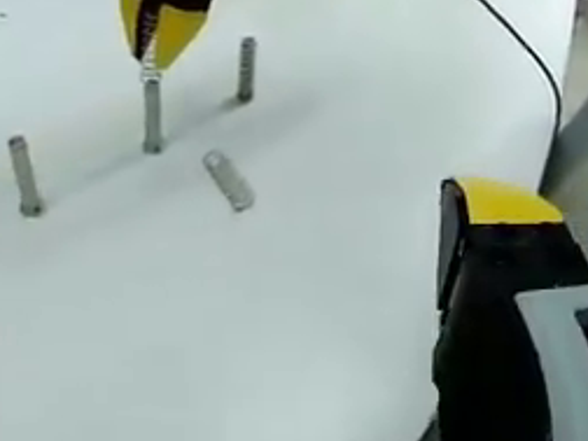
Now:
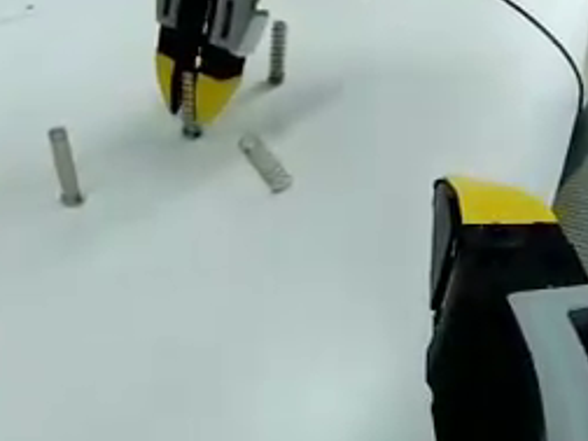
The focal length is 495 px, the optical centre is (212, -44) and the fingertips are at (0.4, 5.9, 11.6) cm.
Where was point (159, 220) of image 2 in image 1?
[127, 231]
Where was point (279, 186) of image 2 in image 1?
[242, 204]
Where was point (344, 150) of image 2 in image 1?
[312, 167]
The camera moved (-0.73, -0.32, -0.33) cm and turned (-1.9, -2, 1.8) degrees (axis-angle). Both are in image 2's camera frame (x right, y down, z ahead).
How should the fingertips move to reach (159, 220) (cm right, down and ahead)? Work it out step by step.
In image 1: (127, 231)
Lens distortion: too large to triangulate
Depth ≈ 27.3 cm
Right of the camera ≈ -3.2 cm
Down from the camera ≈ 16.3 cm
From the fingertips = (right, down, depth) - fingertips = (-3.2, 16.3, 27.3) - (0.4, 5.9, 11.6) = (-3.6, 10.4, 15.7) cm
Between the fingers? no
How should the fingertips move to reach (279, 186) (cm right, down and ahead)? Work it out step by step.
In image 1: (242, 204)
Lens distortion: too large to triangulate
Depth ≈ 29.9 cm
Right of the camera ≈ 4.4 cm
Down from the camera ≈ 15.1 cm
From the fingertips = (right, down, depth) - fingertips = (4.4, 15.1, 29.9) - (0.4, 5.9, 11.6) = (4.0, 9.2, 18.3) cm
Between the fingers? no
